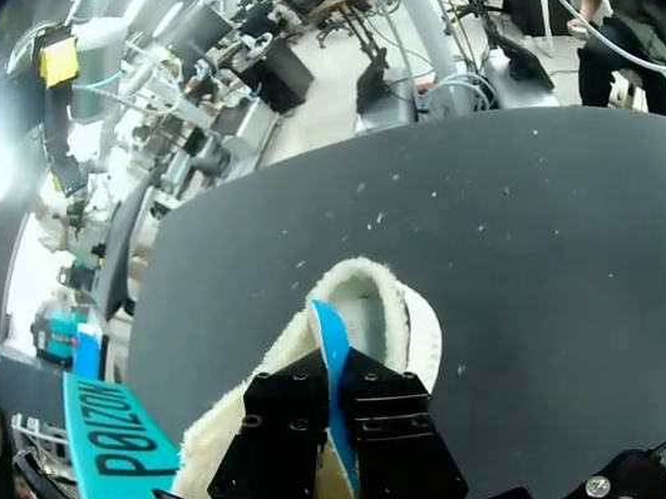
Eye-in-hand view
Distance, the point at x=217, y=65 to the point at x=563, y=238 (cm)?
227.2 centimetres.

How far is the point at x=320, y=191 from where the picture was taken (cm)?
24.8 centimetres.

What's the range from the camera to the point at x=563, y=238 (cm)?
11.7 centimetres.

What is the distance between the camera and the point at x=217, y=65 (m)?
1.552 metres.

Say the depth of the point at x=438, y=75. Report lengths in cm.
74.2 centimetres.

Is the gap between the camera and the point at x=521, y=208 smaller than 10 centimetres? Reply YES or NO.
NO.

